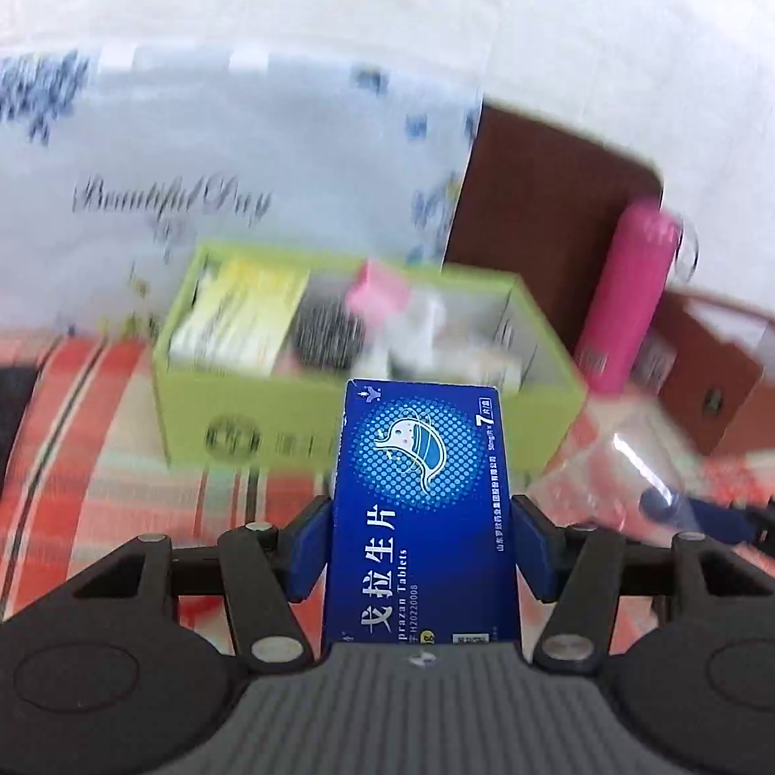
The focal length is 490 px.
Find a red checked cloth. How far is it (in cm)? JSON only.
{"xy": [91, 480], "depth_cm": 26.8}
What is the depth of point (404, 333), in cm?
34.4
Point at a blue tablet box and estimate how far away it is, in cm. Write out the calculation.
Position in the image: (422, 551)
Opposite edges: (333, 512), (508, 513)
Span in the image = sqrt((508 - 333)**2 + (513 - 512)**2) = 175 px
True span ~ 5.1 cm
Depth = focal length * true span / span in the image = 490 * 5.1 / 175 = 14.3 cm
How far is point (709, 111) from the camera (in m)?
0.40
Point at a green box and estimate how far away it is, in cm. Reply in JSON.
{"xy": [220, 419], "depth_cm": 28.0}
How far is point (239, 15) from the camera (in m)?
0.28
